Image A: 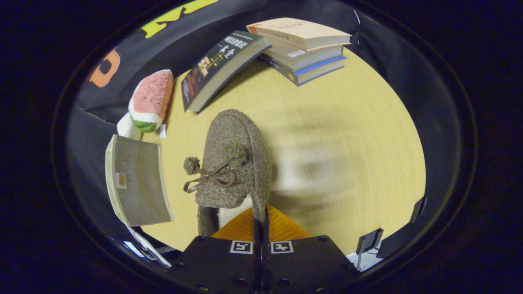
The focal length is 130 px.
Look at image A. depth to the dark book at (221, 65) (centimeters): 21.3
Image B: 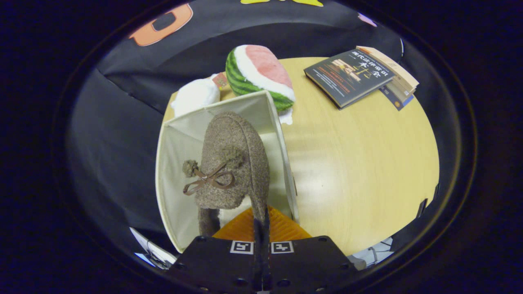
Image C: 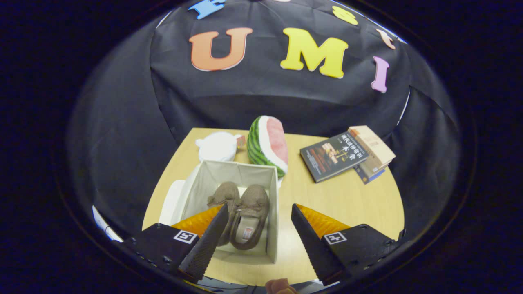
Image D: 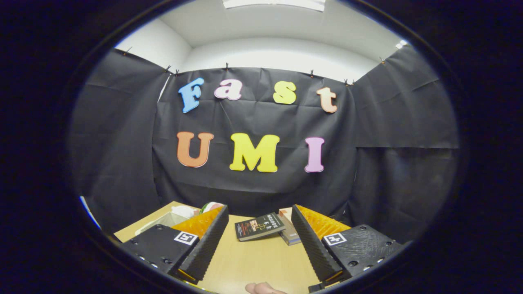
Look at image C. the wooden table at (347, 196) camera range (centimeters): 41.8
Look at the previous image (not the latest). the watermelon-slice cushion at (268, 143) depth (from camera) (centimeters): 43.5
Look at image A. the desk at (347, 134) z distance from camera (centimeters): 20.6
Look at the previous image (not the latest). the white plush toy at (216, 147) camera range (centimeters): 43.6
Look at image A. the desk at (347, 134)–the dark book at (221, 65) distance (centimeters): 30.0
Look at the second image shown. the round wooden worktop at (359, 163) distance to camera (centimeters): 25.4
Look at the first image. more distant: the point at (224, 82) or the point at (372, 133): point at (224, 82)
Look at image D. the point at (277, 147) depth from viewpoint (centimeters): 100.9
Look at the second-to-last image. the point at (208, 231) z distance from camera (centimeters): 7.8
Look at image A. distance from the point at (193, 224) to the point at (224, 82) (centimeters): 39.6
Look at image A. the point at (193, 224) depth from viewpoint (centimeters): 23.9
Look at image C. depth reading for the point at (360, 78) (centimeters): 51.5
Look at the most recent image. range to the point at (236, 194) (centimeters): 93.3
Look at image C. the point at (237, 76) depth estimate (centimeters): 56.7
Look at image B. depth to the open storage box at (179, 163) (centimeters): 21.4
